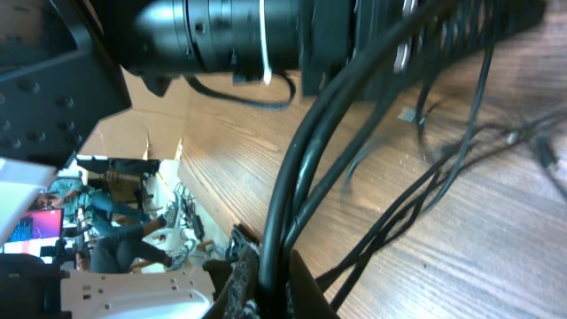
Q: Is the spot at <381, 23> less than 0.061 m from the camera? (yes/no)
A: No
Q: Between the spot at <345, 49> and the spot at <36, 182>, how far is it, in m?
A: 0.180 m
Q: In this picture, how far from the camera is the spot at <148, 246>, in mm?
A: 1954 mm
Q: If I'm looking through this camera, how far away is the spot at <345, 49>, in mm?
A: 119 mm
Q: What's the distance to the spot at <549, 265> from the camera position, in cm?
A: 26.8 cm
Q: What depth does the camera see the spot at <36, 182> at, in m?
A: 0.161 m
